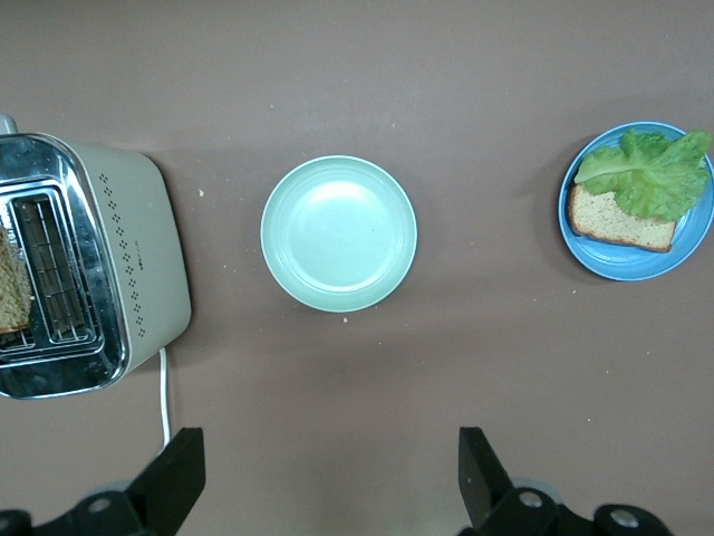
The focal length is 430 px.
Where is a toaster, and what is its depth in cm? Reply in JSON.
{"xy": [87, 217], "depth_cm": 39.0}
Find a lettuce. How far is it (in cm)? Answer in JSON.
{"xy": [658, 175], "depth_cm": 51.9}
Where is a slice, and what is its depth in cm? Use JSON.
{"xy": [596, 217], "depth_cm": 54.6}
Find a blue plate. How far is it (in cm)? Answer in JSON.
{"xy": [623, 262], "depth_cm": 56.3}
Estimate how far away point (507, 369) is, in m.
0.601
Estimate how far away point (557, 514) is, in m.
0.099
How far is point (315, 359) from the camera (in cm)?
60.0
